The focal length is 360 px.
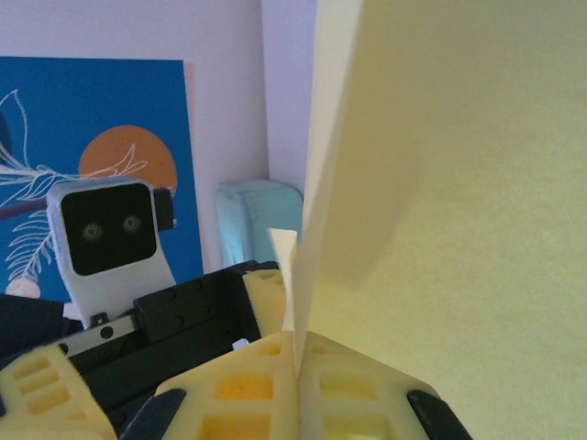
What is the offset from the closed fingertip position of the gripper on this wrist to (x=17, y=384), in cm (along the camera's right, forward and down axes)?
(-8.8, 1.9, 1.8)

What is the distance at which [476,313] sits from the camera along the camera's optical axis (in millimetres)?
180

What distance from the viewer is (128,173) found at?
2.049ft

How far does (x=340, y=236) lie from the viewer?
0.180 meters

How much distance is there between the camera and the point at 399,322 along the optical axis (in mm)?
183

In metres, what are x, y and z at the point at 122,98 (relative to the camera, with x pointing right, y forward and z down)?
(-0.282, 0.596, -0.203)

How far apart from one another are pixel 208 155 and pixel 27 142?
0.283 m

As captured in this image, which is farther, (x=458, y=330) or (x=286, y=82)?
(x=286, y=82)

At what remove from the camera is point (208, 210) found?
68.5 centimetres

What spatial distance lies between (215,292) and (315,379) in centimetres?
13.9

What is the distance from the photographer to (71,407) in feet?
0.337

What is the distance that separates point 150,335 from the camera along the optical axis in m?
0.174

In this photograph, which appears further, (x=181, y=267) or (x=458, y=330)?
(x=181, y=267)

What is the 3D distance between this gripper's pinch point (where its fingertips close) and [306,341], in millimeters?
13

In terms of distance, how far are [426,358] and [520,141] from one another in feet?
0.372

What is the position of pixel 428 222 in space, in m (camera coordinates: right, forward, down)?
(0.068, 0.177, 0.001)

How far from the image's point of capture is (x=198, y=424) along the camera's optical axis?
0.056m

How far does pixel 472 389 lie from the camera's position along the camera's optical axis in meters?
0.182

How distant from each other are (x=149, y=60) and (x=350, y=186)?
0.556 meters

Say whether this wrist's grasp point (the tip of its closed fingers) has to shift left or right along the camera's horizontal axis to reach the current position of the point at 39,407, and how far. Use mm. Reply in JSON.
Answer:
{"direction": "left", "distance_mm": 75}

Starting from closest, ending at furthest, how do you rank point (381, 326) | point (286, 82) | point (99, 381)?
point (99, 381) < point (381, 326) < point (286, 82)

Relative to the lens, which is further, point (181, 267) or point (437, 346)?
point (181, 267)

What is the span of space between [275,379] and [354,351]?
0.065 feet

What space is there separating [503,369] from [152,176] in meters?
0.597

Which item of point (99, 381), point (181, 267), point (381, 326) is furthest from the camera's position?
point (181, 267)

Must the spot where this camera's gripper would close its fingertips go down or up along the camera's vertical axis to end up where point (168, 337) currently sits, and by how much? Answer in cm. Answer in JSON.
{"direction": "down", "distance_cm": 2.5}

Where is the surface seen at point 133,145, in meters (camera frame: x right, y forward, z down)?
(-0.272, 0.617, -0.129)
